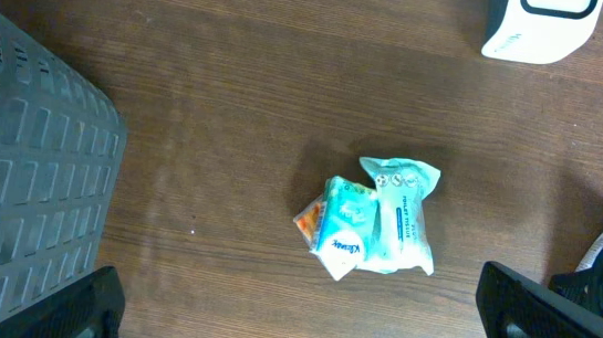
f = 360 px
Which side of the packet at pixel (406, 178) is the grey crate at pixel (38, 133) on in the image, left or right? left
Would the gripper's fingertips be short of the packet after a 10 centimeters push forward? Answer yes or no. yes
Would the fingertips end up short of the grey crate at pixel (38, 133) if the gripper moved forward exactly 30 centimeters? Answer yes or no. no
